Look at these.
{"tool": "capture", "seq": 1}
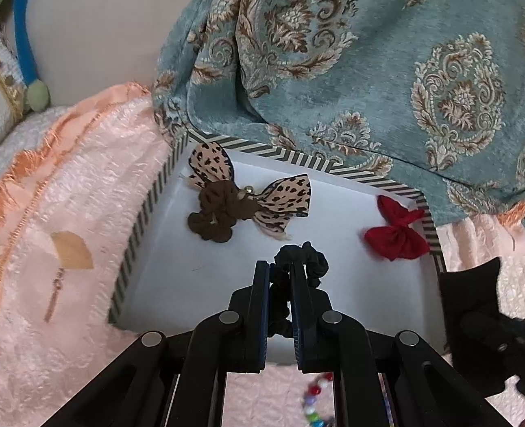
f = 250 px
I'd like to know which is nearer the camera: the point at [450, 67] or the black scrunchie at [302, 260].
The black scrunchie at [302, 260]
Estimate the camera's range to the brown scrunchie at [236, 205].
242 mm
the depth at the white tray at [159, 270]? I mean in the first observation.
214 mm
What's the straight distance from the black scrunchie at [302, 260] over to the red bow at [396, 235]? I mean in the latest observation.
207 mm
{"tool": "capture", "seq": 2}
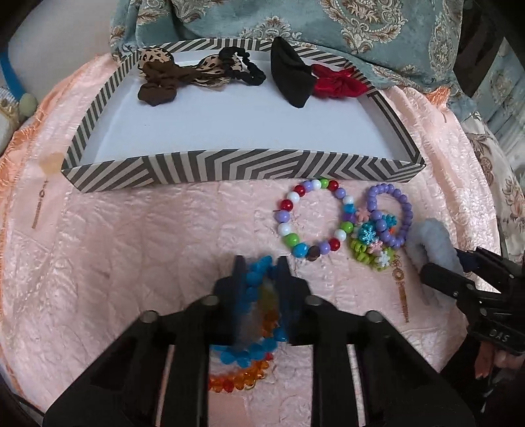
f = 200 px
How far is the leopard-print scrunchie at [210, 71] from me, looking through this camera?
190 mm
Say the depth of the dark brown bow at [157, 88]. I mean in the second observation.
162 mm
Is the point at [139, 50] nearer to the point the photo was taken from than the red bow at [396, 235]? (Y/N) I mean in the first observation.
N
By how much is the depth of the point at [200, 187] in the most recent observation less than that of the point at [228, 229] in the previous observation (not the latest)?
96 mm
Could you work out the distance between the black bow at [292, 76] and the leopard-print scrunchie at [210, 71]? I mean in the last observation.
97 mm
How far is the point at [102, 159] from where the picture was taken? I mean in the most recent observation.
140 mm
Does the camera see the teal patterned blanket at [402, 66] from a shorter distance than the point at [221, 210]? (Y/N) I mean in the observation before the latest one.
N
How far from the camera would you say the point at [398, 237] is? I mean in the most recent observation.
146 mm
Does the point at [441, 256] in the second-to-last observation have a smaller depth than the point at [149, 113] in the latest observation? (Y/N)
N
